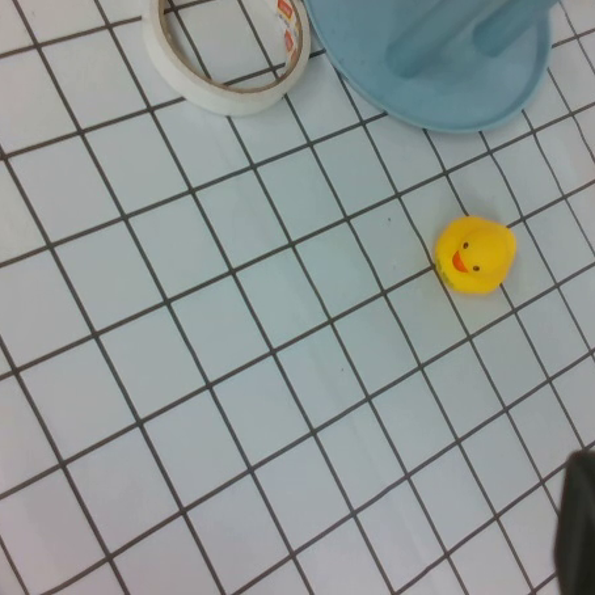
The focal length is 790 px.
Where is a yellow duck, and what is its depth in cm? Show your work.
Position in the image: (477, 248)
Edge pixels: (436, 243), (508, 267)
Size in the image = √((508 − 436)² + (267 − 243)²) = 76 px
Physical size ≈ 4.3 cm
Distance from the camera = focal length × physical size ÷ size in the image = 790 × 4.3 ÷ 76 = 44.7 cm
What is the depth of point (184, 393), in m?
0.40
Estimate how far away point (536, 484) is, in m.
0.48
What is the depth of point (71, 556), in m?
0.36
